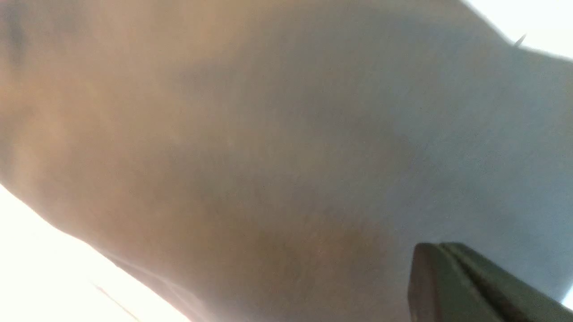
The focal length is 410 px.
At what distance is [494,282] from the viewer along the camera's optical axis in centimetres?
8.9

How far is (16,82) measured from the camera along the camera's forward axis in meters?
0.210

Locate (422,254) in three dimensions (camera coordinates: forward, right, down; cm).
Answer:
(10.3, 3.3, 2.2)

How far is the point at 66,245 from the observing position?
20.9 cm

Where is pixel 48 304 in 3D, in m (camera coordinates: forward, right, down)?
(0.208, -0.125, 0.069)

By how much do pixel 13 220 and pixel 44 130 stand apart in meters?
0.050

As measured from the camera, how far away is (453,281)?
0.295ft

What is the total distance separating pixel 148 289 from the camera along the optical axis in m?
0.207

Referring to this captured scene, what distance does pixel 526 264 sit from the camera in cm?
17.1

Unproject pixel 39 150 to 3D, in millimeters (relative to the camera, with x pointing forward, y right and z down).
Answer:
(208, -130, -9)

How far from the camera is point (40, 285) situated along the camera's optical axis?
20.9 centimetres

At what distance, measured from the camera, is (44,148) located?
20.8 centimetres

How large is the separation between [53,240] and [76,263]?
17 millimetres

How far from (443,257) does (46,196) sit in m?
0.194

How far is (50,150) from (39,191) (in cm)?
2.1

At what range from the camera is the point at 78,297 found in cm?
20.8
